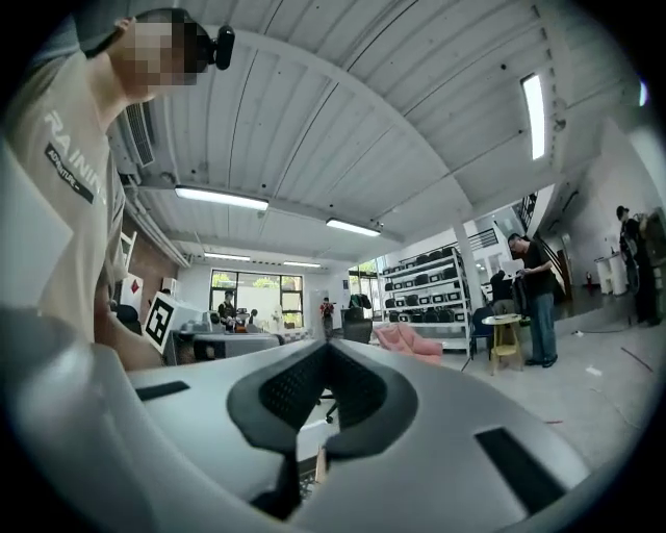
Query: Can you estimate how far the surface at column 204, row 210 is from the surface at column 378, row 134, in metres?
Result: 3.03
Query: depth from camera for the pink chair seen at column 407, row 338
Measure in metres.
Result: 1.93
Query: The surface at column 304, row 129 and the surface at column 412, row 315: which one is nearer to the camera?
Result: surface at column 304, row 129
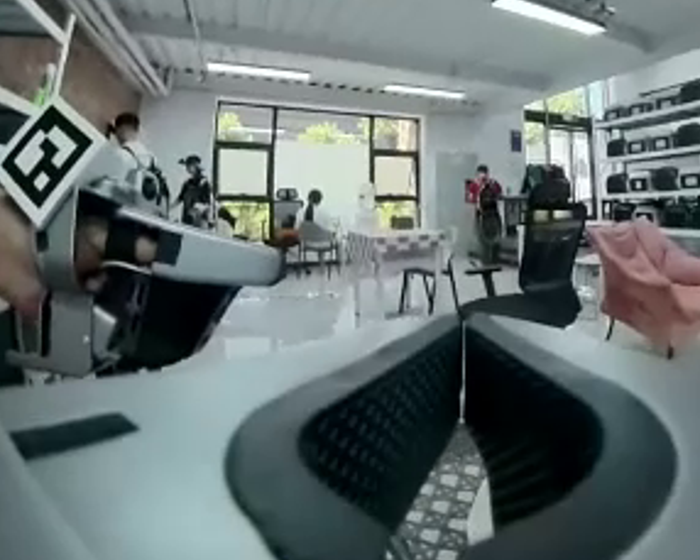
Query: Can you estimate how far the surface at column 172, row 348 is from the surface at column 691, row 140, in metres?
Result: 3.98
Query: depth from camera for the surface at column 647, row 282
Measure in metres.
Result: 1.57
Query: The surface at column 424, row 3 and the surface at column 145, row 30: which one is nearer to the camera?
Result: surface at column 424, row 3
